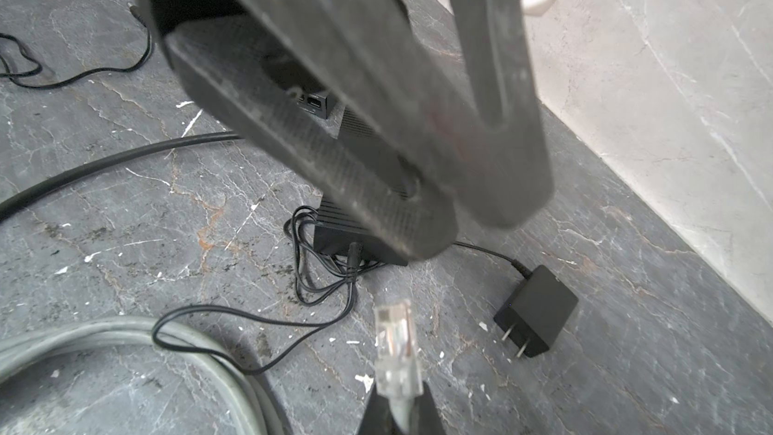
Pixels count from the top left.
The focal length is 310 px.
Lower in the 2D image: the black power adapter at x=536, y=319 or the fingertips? the fingertips
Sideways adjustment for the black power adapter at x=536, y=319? right by 9.0 cm
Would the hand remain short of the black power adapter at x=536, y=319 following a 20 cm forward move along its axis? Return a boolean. false
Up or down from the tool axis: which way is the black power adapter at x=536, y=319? down
